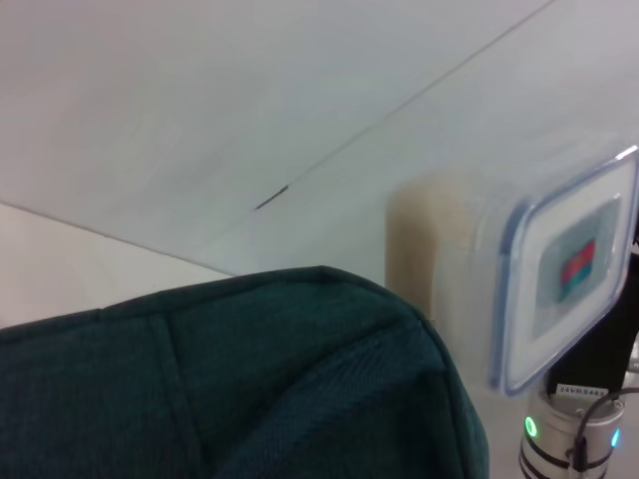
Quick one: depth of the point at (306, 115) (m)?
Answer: 0.549 m
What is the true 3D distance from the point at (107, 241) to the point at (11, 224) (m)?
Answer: 0.115 m
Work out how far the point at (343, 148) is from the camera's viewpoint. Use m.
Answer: 0.634 m
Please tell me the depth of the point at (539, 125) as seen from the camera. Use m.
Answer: 0.838 m
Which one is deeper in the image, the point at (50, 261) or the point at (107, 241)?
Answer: the point at (107, 241)
